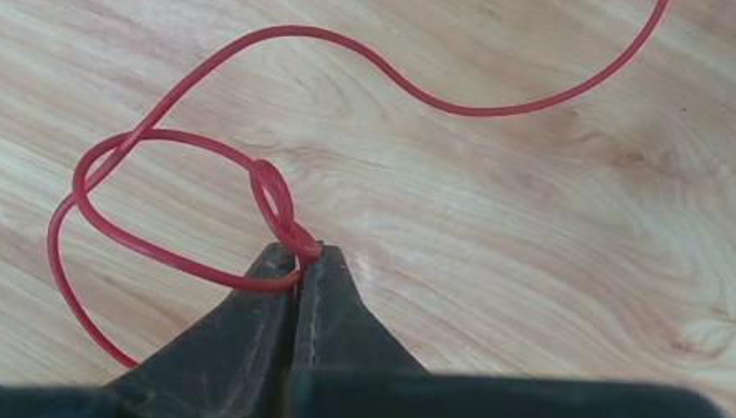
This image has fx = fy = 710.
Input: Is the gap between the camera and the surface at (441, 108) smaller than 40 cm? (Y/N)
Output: Y
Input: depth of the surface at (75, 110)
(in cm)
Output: 23.8 cm
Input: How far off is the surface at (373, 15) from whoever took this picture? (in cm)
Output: 21.1 cm
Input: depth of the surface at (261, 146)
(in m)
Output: 0.232 m
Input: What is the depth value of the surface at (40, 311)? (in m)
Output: 0.271 m
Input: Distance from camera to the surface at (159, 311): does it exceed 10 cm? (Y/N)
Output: Y
